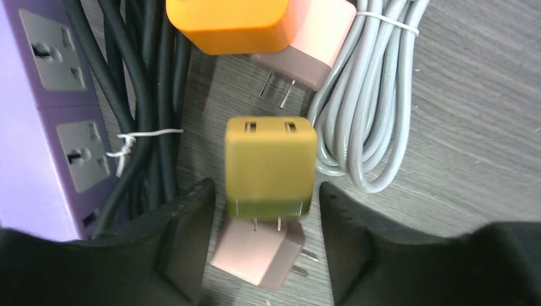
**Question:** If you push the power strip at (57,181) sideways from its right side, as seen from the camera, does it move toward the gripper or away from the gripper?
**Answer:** away from the gripper

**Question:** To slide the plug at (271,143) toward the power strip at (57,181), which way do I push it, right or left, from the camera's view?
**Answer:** left

